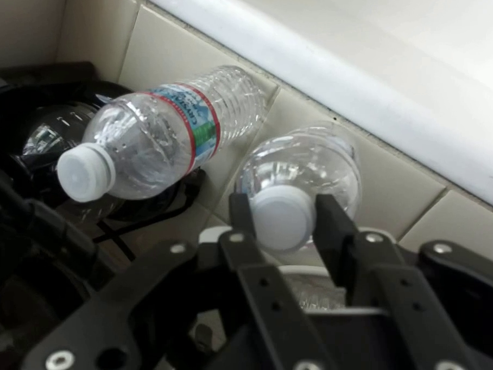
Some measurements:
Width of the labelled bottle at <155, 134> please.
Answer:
about 57 mm
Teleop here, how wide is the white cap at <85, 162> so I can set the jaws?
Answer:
about 31 mm
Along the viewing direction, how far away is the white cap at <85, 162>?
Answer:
about 200 mm
